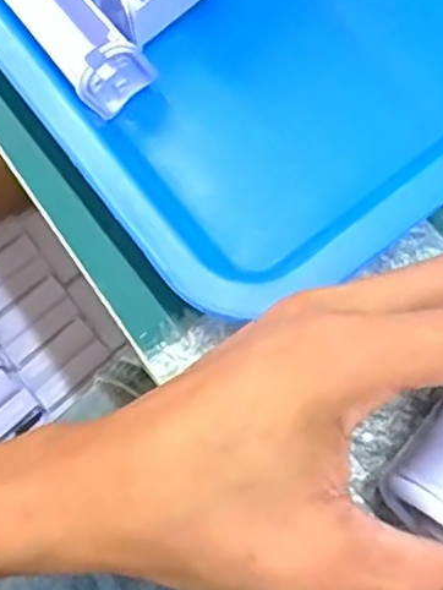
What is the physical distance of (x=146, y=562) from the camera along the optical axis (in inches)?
8.38

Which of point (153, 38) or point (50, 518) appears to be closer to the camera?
point (50, 518)

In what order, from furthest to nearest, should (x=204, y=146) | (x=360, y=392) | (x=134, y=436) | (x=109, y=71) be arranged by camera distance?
(x=204, y=146)
(x=109, y=71)
(x=134, y=436)
(x=360, y=392)

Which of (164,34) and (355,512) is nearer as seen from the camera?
(355,512)

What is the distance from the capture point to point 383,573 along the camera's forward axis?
0.678 feet

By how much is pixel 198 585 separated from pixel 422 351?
8.6cm

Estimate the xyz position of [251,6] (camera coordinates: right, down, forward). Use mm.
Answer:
(13, -125, 324)

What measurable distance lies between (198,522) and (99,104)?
6.48 inches

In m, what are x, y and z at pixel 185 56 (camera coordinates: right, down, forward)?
(-0.015, -0.099, 0.313)

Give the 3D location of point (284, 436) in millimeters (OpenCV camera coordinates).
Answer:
(16, 36, 202)

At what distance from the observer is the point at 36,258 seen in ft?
3.170

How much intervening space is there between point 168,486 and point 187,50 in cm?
18.5

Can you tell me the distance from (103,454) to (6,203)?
0.786m

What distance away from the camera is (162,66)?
30.9 centimetres

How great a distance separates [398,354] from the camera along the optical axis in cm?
19.5

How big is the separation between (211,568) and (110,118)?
0.572ft

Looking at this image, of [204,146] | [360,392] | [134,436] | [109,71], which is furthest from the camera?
[204,146]

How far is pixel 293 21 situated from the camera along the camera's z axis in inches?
13.05

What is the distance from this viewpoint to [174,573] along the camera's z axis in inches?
8.36

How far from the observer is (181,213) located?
290 millimetres

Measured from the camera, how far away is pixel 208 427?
8.16 inches

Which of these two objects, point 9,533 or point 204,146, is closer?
point 9,533

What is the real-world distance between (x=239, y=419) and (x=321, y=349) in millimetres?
28
